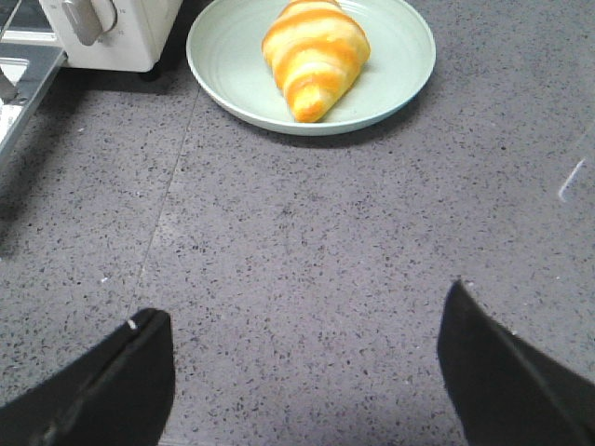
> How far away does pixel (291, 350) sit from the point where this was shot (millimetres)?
255 mm.
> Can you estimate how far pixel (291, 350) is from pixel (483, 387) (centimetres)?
17.1 cm.
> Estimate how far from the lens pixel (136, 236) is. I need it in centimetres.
29.5 cm.
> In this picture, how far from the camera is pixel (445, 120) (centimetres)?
35.4 cm.
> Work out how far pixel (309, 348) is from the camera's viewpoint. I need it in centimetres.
25.5 cm.
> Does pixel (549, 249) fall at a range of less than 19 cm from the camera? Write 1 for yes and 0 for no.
0
